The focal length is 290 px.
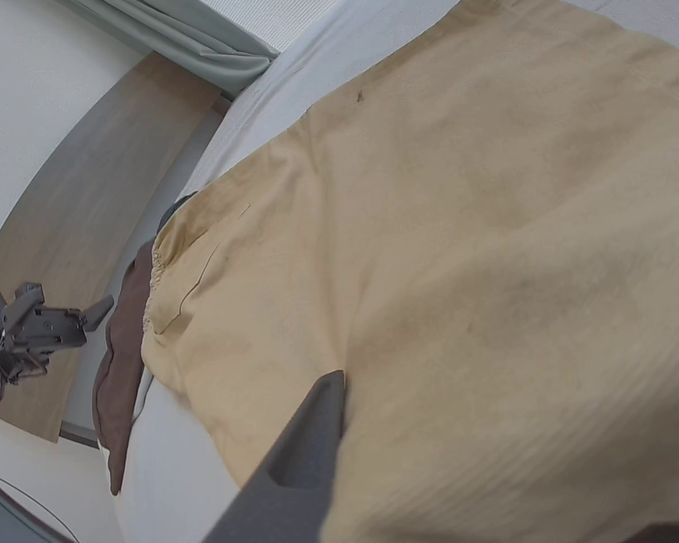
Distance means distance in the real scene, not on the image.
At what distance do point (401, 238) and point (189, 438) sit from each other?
0.233m

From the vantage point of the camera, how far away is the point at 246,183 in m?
0.220

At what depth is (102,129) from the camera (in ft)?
2.560

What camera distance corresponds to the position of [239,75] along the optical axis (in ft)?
3.256

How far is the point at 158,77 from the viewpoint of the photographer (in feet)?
3.076

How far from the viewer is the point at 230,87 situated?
1.064m

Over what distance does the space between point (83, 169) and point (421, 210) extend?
112.9cm

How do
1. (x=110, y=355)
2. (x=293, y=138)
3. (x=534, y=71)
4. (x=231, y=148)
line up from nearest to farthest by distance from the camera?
(x=534, y=71), (x=293, y=138), (x=110, y=355), (x=231, y=148)

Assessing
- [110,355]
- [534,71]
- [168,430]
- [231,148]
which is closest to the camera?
[534,71]

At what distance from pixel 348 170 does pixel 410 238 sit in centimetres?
5.8

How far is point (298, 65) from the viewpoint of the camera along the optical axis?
1.593 feet

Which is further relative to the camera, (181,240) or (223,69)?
(223,69)

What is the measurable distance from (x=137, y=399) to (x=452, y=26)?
52.8cm

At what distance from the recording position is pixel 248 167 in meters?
0.220

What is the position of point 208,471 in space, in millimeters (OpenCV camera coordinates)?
(-89, 140, 171)

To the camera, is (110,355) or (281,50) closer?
(110,355)

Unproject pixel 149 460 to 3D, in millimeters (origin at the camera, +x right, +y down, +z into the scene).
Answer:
(-205, 214, 257)

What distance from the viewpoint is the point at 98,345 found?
0.704 m

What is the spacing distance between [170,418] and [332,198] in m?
0.271

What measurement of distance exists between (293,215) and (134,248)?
0.932 m

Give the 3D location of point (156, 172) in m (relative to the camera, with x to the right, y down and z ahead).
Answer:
(-0.678, -0.345, 0.910)

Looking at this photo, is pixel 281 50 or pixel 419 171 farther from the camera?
pixel 281 50

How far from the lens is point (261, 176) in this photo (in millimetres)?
208
